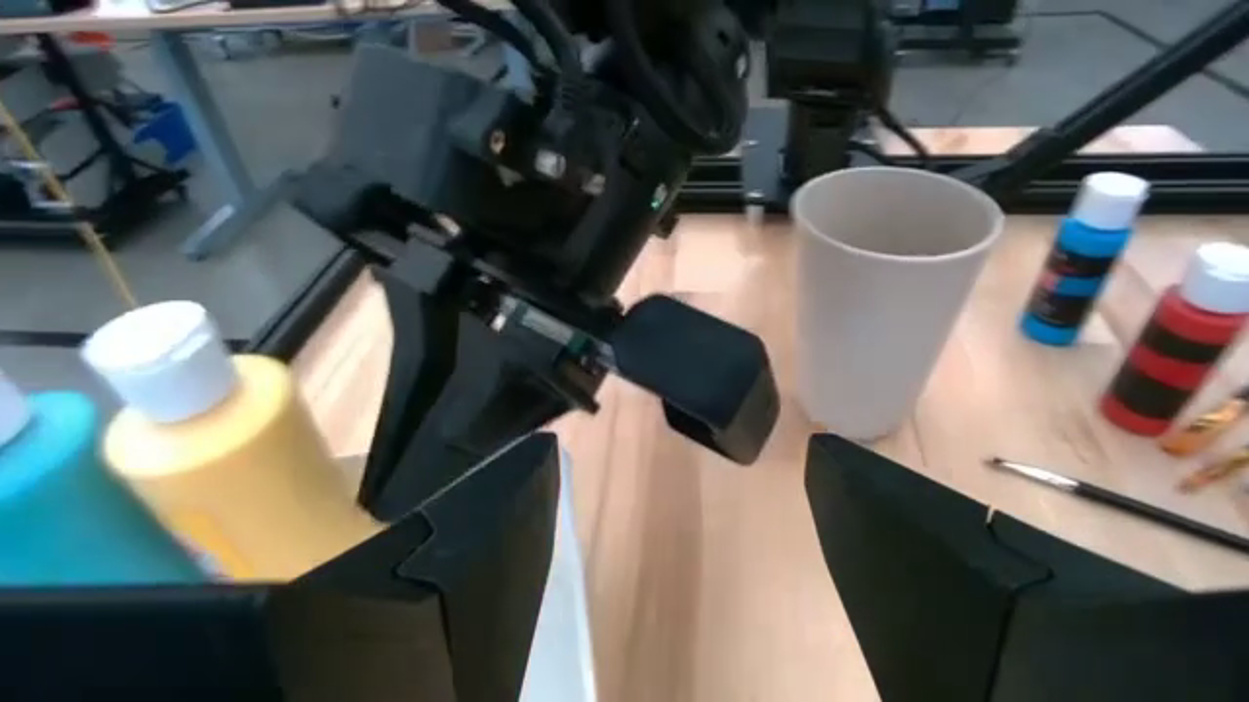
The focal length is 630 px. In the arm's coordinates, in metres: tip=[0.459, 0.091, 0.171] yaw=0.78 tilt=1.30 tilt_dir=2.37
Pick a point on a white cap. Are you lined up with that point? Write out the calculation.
White cap: pixel (159, 353)
Where the gripper would land, going straight down: below the image
Error right in the image: about -0.131 m
Error up in the image: about 0.052 m
Image right, in the arm's axes = (cos(yaw), sin(yaw)) = (cos(0.78), sin(0.78)) = (0.711, 0.703)
Image up, in the arm's axes = (-sin(yaw), cos(yaw)) = (-0.703, 0.711)
Move = error right * image right + error up * image up = -0.131 * (0.711, 0.703) + 0.052 * (-0.703, 0.711) = (-0.130, -0.055) m
New position = tip + move = (0.459, 0.091) + (-0.130, -0.055) = (0.329, 0.036) m
Distance to move = sqrt((-0.130)^2 + (-0.055)^2) = 0.141 m
Lined up (within 0.02 m)? 0.141 >= 0.02, so no
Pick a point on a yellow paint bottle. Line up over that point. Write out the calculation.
Yellow paint bottle: pixel (215, 445)
Where the gripper would land, going straight down: below the image
Error right in the image: about -0.124 m
Error up in the image: about 0.045 m
Image right, in the arm's axes = (cos(yaw), sin(yaw)) = (cos(0.78), sin(0.78)) = (0.711, 0.703)
Image up, in the arm's axes = (-sin(yaw), cos(yaw)) = (-0.703, 0.711)
Move = error right * image right + error up * image up = -0.124 * (0.711, 0.703) + 0.045 * (-0.703, 0.711) = (-0.120, -0.055) m
New position = tip + move = (0.459, 0.091) + (-0.120, -0.055) = (0.339, 0.036) m
Distance to move = sqrt((-0.120)^2 + (-0.055)^2) = 0.132 m
Lined up before the move (within 0.02 m)? 0.132 >= 0.02, so no
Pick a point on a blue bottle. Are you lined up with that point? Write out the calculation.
Blue bottle: pixel (1095, 233)
Where the gripper would land, going straight down: below the image
Error right in the image: about 0.237 m
Error up in the image: about 0.237 m
Image right, in the arm's axes = (cos(yaw), sin(yaw)) = (cos(0.78), sin(0.78)) = (0.711, 0.703)
Image up, in the arm's axes = (-sin(yaw), cos(yaw)) = (-0.703, 0.711)
Move = error right * image right + error up * image up = 0.237 * (0.711, 0.703) + 0.237 * (-0.703, 0.711) = (0.002, 0.335) m
New position = tip + move = (0.459, 0.091) + (0.002, 0.335) = (0.461, 0.426) m
Distance to move = sqrt(0.002^2 + 0.335^2) = 0.335 m
Lined up (within 0.02 m)? 0.335 >= 0.02, so no
